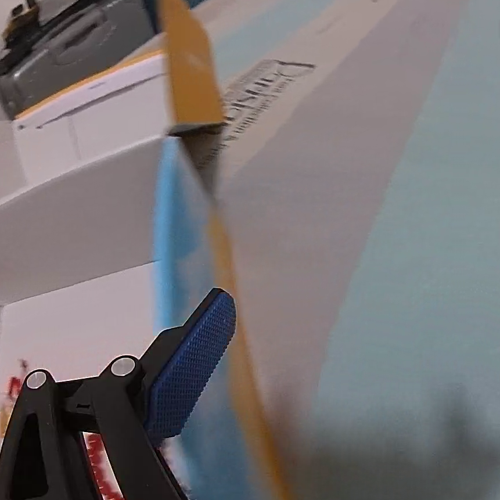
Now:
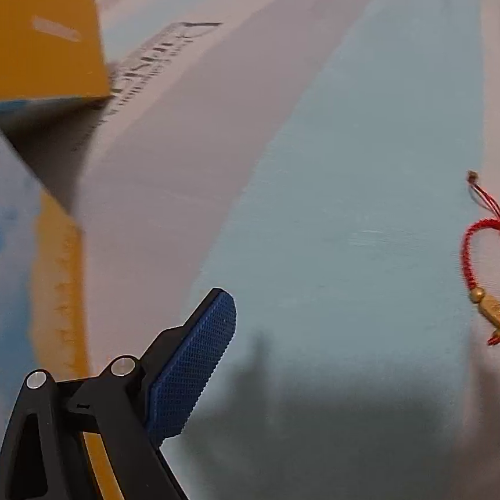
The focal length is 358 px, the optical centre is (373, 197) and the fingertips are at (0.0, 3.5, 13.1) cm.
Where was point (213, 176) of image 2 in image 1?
[349, 199]
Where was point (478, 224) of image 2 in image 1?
out of view
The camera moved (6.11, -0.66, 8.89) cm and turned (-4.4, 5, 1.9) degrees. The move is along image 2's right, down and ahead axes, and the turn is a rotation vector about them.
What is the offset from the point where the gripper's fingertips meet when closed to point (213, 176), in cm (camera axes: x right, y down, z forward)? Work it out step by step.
Match in image 1: (349, 199)
Lens distortion: too large to triangulate
Depth: about 23.1 cm
Right of the camera: about -11.1 cm
Down from the camera: about -1.5 cm
Offset = (right, down, depth) - fingertips = (-11.1, -1.5, 23.1) - (0.0, 3.5, 13.1) = (-11.1, -5.0, 10.0) cm
Would the fingertips close on that exact spot? no
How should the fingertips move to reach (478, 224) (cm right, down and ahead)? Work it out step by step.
Match in image 1: out of view, so can't triangulate
Depth: about 20.1 cm
Right of the camera: about 6.1 cm
Down from the camera: about 1.6 cm
Offset = (right, down, depth) - fingertips = (6.1, 1.6, 20.1) - (0.0, 3.5, 13.1) = (6.1, -1.9, 7.0) cm
Would the fingertips close on that exact spot? no
